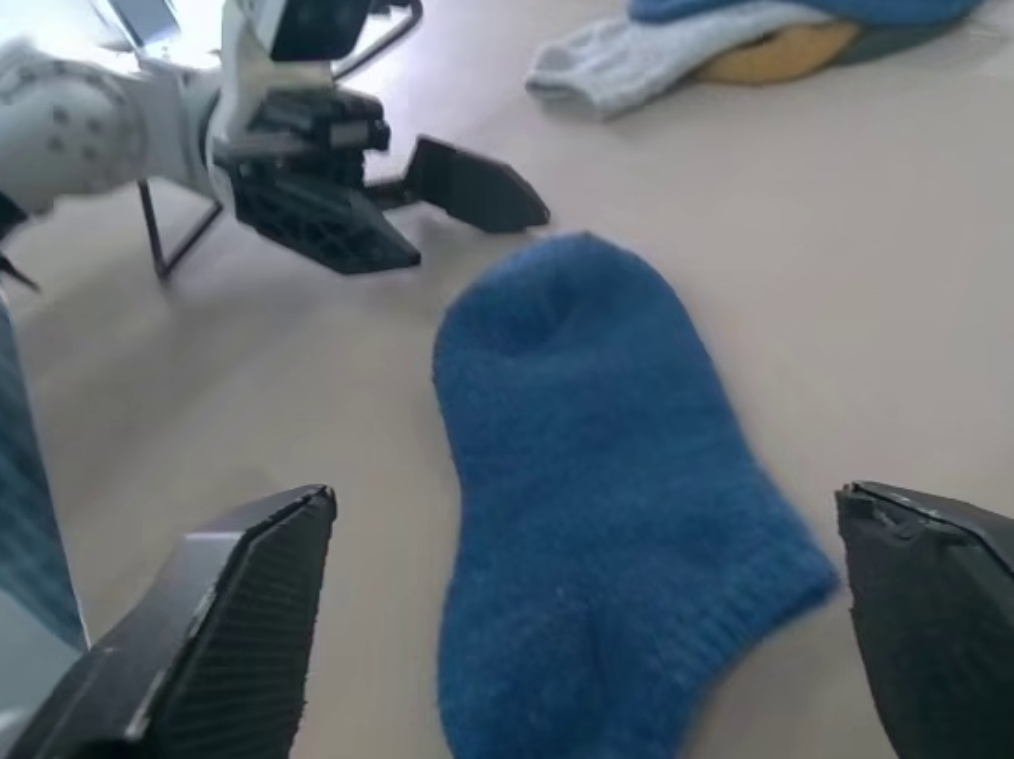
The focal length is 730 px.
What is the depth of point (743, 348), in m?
0.22
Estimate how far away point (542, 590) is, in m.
0.17
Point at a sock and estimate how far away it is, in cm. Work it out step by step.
Position in the image: (590, 543)
Edges: (444, 614), (745, 442)
Apparent size = sqrt((745 - 444)^2 + (614 - 442)^2) = 347 px
Real size: about 8.8 cm
Depth = focal length * real size / apparent size = 730 * 8.8 / 347 = 18.5 cm
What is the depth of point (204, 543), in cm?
7.5
